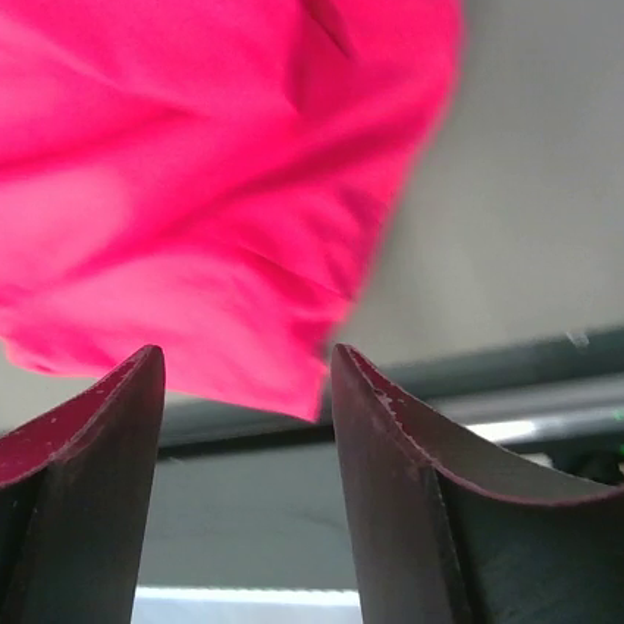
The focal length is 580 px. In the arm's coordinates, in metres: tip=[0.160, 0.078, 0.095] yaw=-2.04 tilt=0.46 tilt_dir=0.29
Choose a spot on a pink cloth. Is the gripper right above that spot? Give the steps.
Pink cloth: at (87, 140)
Going straight down, the gripper lands at: (314, 235)
Gap right in the image ≈ -0.099 m
Gap up in the image ≈ 0.020 m
Image right, in the arm's axes = (cos(yaw), sin(yaw)) = (cos(-2.04), sin(-2.04)) = (-0.452, -0.892)
Image up, in the arm's axes = (-sin(yaw), cos(yaw)) = (0.892, -0.452)
Move = gap right × image right + gap up × image up = -0.099 × (-0.452, -0.892) + 0.020 × (0.892, -0.452) = (0.063, 0.079) m
Goal = tip + move = (0.160, 0.078) + (0.063, 0.079) = (0.223, 0.157) m
Length of the move = √(0.063² + 0.079²) = 0.101 m
Lined up (within 0.02 m)? 0.101 ≥ 0.02, so no
